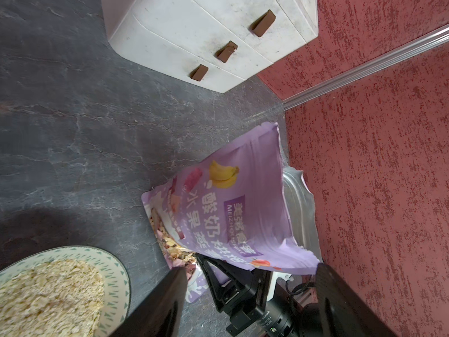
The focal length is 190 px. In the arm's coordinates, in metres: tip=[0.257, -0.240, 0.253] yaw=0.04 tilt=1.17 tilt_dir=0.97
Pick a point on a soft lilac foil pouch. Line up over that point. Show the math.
Soft lilac foil pouch: pixel (220, 206)
Where the gripper would land: (105, 259)
Gap right in the picture ≈ 0.028 m
Gap up in the picture ≈ 0.041 m
Picture right, in the arm's axes = (cos(yaw), sin(yaw)) = (cos(0.04), sin(0.04)) = (0.999, 0.040)
Picture up, in the arm's axes = (-sin(yaw), cos(yaw)) = (-0.040, 0.999)
Move = gap right · picture right + gap up · picture up = 0.028 · (0.999, 0.040) + 0.041 · (-0.040, 0.999) = (0.026, 0.042) m
Goal = tip + move = (0.257, -0.240) + (0.026, 0.042) = (0.283, -0.198) m
Distance to move = √(0.026² + 0.042²) = 0.049 m
Already lined up (within 0.02 m)? 0.049 ≥ 0.02, so no
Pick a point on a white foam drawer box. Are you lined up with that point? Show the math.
White foam drawer box: pixel (209, 42)
Where the gripper would land: (105, 259)
Gap right in the picture ≈ 0.054 m
Gap up in the picture ≈ 0.304 m
Picture right, in the arm's axes = (cos(yaw), sin(yaw)) = (cos(0.04), sin(0.04)) = (0.999, 0.040)
Picture up, in the arm's axes = (-sin(yaw), cos(yaw)) = (-0.040, 0.999)
Move = gap right · picture right + gap up · picture up = 0.054 · (0.999, 0.040) + 0.304 · (-0.040, 0.999) = (0.042, 0.306) m
Goal = tip + move = (0.257, -0.240) + (0.042, 0.306) = (0.299, 0.066) m
Distance to move = √(0.042² + 0.306²) = 0.309 m
Lined up (within 0.02 m)? 0.309 ≥ 0.02, so no
